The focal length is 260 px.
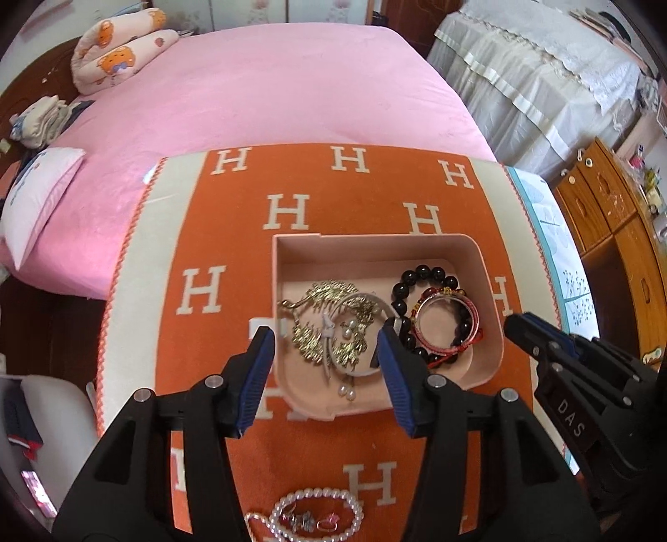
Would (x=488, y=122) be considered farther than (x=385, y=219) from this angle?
Yes

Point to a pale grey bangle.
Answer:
(367, 297)

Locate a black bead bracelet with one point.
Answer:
[421,273]

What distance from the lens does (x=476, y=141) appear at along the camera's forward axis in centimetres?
56.8

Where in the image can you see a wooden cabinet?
(617, 234)

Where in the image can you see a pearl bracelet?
[292,498]

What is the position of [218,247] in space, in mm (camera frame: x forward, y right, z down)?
(239, -107, -15)

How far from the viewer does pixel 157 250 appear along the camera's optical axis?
0.761 feet

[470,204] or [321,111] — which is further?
[321,111]

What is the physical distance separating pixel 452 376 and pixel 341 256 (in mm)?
147

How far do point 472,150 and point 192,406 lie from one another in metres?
0.719

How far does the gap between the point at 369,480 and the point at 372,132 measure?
2.013 feet

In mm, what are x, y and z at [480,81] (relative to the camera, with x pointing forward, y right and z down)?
(1022, 901, -1062)

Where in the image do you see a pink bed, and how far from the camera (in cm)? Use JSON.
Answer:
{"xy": [271, 92], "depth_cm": 60.8}

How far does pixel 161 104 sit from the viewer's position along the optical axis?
0.602 m

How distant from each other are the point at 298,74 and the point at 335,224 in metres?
0.725

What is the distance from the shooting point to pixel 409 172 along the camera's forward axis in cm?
29.9

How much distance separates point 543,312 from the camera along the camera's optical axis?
22.6 centimetres

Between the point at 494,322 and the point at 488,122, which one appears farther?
the point at 488,122

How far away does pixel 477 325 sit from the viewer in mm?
191

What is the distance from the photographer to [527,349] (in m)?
0.119

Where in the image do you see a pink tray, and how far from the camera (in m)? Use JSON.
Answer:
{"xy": [375, 241], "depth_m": 0.203}

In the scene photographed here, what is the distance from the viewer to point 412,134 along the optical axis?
0.543 meters
